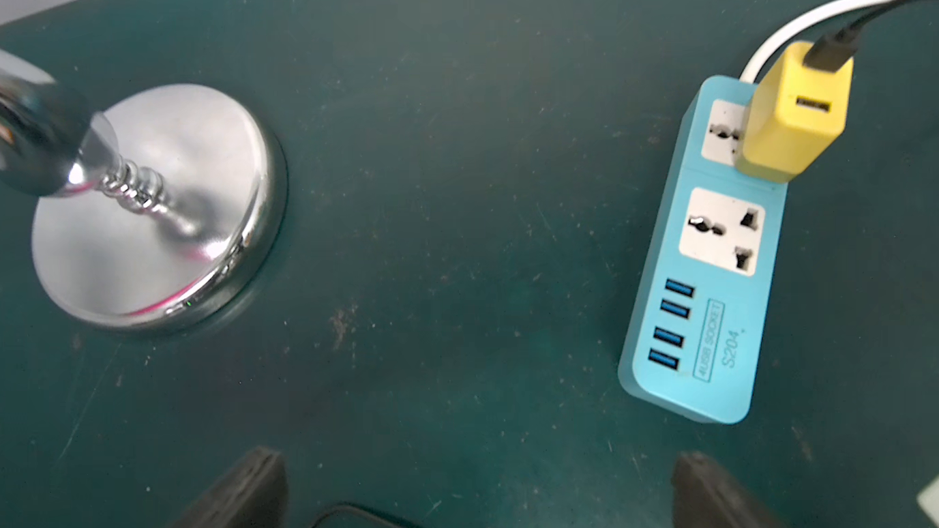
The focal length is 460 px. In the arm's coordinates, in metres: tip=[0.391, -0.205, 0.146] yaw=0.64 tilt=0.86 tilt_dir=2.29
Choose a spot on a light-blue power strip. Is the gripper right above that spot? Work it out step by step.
Light-blue power strip: at (706, 277)
Going straight down, the gripper lands at: (507, 448)
Error right in the picture ~ 0.094 m
Error up in the picture ~ 0.068 m
Picture right, in the arm's axes = (cos(yaw), sin(yaw)) = (cos(0.64), sin(0.64)) = (0.802, 0.597)
Picture up, in the arm's axes = (-sin(yaw), cos(yaw)) = (-0.597, 0.802)
Move = error right * picture right + error up * picture up = 0.094 * (0.802, 0.597) + 0.068 * (-0.597, 0.802) = (0.035, 0.111) m
New position = tip + move = (0.391, -0.205) + (0.035, 0.111) = (0.426, -0.094) m
Length of the move = sqrt(0.035**2 + 0.111**2) = 0.116 m
Lined up (within 0.02 m)? 0.116 >= 0.02, so no
